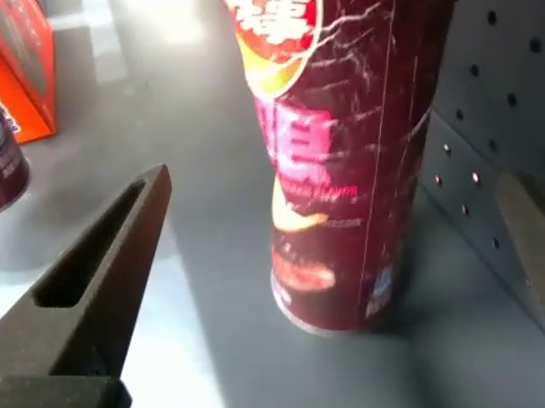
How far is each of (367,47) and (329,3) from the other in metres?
0.01

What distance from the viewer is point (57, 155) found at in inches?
12.17

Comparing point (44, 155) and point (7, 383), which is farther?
point (44, 155)

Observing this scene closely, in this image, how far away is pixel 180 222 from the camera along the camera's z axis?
0.861ft

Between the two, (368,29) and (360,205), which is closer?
(368,29)

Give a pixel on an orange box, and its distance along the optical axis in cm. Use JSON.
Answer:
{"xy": [16, 50], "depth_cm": 29.5}

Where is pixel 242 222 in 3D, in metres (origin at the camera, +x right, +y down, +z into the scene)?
(-0.017, 0.011, 0.258)

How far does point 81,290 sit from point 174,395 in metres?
0.13

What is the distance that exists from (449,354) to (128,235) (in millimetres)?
170

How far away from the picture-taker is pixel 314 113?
0.11 meters

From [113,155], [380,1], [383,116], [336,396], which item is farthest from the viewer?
[113,155]

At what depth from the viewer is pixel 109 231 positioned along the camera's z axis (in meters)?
0.10

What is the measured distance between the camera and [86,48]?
39.6cm

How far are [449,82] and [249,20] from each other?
0.14 m

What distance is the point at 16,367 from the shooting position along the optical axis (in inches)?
2.74

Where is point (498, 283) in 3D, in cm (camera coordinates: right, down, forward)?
(12.1, 4.3, 21.8)

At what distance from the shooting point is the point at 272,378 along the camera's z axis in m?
0.20

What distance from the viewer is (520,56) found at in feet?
0.52
